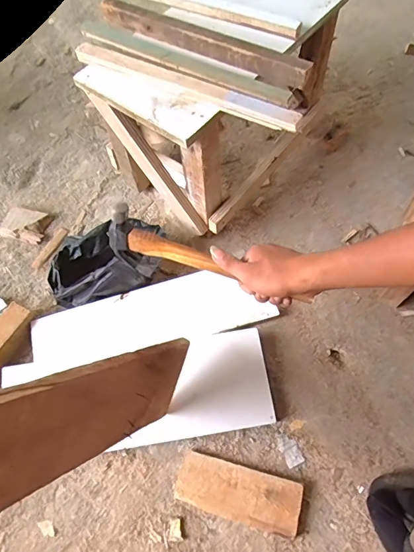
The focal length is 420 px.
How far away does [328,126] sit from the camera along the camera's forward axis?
884 millimetres

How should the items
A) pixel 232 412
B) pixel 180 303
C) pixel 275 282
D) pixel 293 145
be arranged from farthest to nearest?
pixel 293 145
pixel 180 303
pixel 232 412
pixel 275 282

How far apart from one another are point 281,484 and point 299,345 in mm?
210

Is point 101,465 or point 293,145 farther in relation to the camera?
point 293,145

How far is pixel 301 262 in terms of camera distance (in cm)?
45.5

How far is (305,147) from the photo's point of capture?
89.1 cm

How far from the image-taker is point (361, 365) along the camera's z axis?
0.663 m

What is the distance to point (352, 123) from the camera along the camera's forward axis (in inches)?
36.06

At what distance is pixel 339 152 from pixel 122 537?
0.797 metres

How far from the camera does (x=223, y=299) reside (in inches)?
27.88

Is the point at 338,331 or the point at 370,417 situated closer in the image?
the point at 370,417

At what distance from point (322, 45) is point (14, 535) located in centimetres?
90.8

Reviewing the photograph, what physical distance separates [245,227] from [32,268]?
415mm

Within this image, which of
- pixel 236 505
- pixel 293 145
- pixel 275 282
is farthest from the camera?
pixel 293 145

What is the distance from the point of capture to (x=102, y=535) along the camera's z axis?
0.566 m

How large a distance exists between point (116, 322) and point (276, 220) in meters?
0.358

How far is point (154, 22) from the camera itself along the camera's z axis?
63.4cm

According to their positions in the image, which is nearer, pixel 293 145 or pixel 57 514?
pixel 57 514

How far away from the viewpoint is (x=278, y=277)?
0.471 m

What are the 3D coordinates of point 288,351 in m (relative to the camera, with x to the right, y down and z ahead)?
(0.133, 0.123, 0.674)

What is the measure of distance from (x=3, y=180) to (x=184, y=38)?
523 mm

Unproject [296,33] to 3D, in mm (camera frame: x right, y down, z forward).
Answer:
(136, -368, 630)

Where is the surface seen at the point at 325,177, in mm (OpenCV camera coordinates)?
(240, -200, 845)
